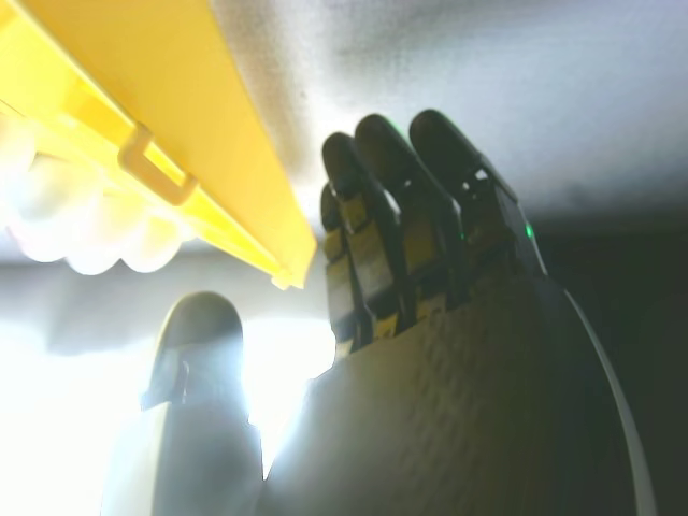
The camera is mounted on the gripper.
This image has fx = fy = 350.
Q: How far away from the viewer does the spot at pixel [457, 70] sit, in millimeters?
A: 157
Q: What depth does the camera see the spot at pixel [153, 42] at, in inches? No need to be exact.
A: 3
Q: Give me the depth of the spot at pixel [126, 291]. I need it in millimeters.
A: 403
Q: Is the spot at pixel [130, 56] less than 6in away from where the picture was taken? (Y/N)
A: Y
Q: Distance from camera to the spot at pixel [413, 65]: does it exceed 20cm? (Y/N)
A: N
